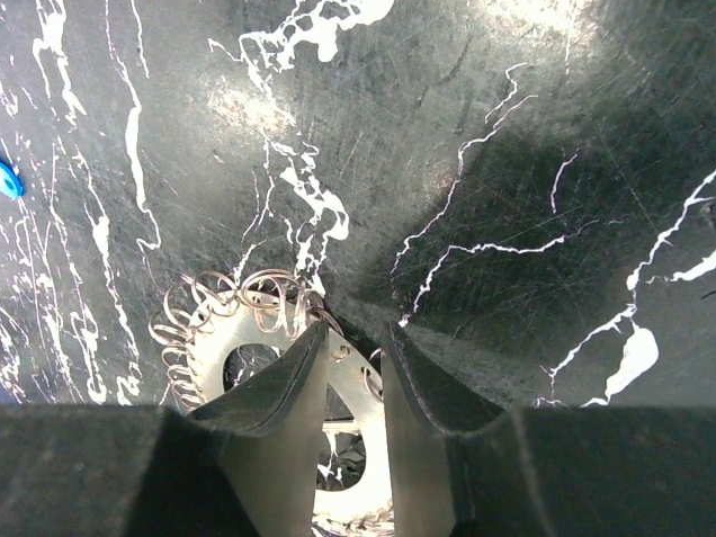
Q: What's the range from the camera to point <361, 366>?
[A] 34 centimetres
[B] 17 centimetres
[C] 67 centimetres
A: B
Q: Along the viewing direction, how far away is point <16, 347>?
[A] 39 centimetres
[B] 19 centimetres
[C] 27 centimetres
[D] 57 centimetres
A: A
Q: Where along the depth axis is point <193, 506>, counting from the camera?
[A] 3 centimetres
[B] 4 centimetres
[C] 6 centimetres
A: B
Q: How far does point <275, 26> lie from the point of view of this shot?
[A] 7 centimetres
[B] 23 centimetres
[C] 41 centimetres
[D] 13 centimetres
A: D
